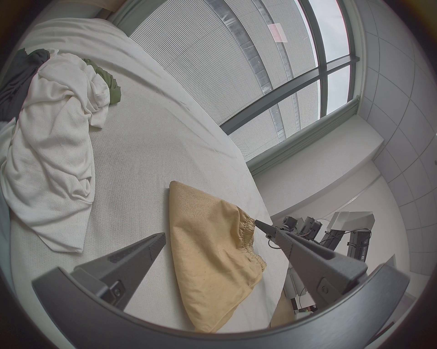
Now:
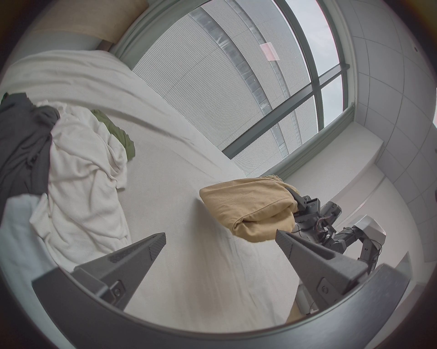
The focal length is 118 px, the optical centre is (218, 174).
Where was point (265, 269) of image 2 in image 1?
[258, 247]
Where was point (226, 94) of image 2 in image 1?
[227, 67]
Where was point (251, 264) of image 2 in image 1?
hidden
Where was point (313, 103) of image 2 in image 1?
[318, 88]
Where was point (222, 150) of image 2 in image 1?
[220, 125]
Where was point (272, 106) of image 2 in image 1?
[274, 87]
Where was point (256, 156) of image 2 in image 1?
[253, 135]
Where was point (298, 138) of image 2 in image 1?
[297, 123]
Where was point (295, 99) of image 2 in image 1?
[299, 81]
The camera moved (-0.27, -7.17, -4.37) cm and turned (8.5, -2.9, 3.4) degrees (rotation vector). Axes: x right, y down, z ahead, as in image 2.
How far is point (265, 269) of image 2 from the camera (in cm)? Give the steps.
Same point in image 1: (258, 247)
Lens distortion: too large to triangulate
Depth by eye ~ 41.4 cm
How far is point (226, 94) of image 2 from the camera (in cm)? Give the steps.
Same point in image 1: (227, 67)
Lens distortion: too large to triangulate
Depth by eye ~ 104.0 cm
